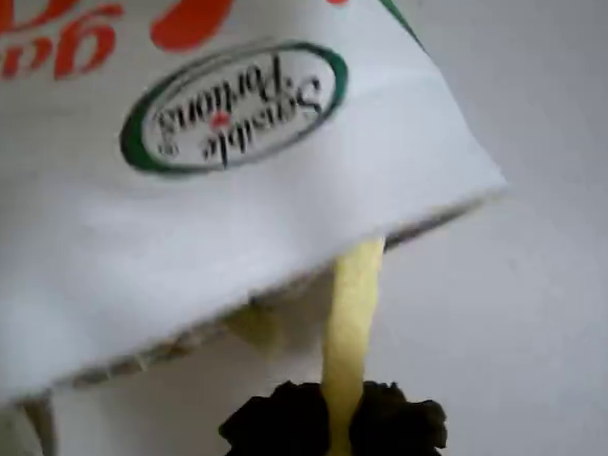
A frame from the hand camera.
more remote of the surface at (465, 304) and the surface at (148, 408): surface at (148, 408)
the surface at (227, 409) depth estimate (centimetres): 17.5
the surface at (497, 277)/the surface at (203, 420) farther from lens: surface at (203, 420)
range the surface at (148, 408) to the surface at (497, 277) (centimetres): 12.5
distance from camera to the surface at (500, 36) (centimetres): 13.6
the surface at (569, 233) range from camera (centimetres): 13.6
